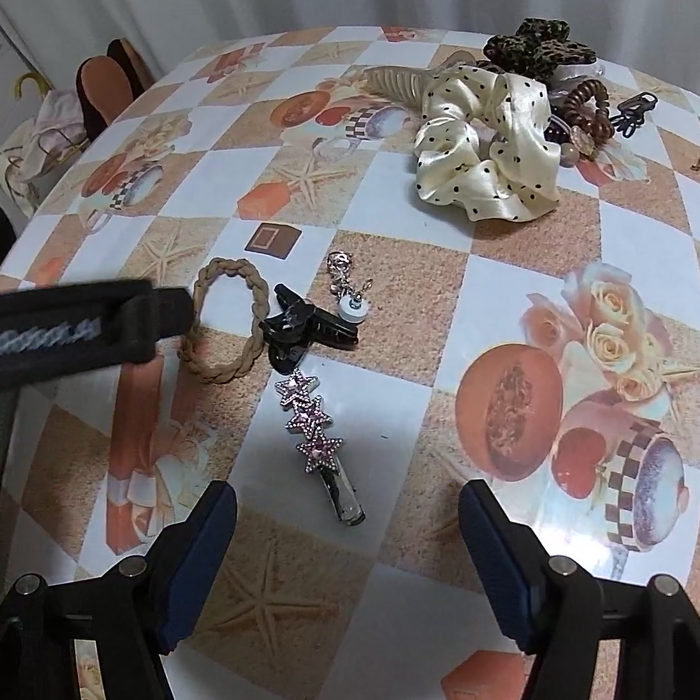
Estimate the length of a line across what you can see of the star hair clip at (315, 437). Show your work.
Physical span ≈ 6.4 cm
Edges: (289, 375), (353, 525)
Span in the image = √((353 - 289)² + (525 - 375)²) = 163 px
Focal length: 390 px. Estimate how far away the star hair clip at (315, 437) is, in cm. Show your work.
Distance from the camera = focal length · physical span / span in the image = 390 · 6.4 / 163 = 15.3 cm
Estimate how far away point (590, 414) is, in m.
0.13
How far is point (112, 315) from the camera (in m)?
0.09
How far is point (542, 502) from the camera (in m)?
0.12
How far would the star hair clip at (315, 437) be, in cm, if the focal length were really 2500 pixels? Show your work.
Distance from the camera = focal length · physical span / span in the image = 2500 · 6.4 / 163 = 98.2 cm
